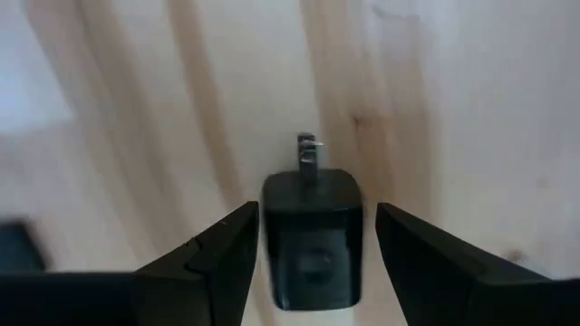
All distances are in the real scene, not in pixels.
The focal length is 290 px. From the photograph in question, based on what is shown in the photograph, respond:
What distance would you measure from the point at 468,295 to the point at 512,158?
0.079 metres

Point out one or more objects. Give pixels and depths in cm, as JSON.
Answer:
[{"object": "black charger block", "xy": [313, 236], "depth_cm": 8.9}]

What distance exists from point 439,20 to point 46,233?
6.69 inches

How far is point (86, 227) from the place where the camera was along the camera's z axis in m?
0.119

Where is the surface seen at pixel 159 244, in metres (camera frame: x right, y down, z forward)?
(-0.055, 0.033, 0.122)

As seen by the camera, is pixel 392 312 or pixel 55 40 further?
pixel 392 312

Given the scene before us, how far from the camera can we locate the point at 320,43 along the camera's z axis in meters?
0.099

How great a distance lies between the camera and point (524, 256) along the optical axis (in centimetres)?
12.6

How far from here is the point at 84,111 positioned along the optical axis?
4.12 inches

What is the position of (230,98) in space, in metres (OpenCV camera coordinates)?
(-0.021, -0.024, 0.104)

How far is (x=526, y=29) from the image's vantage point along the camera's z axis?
3.85 inches

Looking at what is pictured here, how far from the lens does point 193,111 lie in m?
0.105

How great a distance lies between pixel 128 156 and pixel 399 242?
100mm

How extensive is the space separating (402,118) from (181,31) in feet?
0.270

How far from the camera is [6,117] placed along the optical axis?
10.5 cm

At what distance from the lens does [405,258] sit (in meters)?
0.083
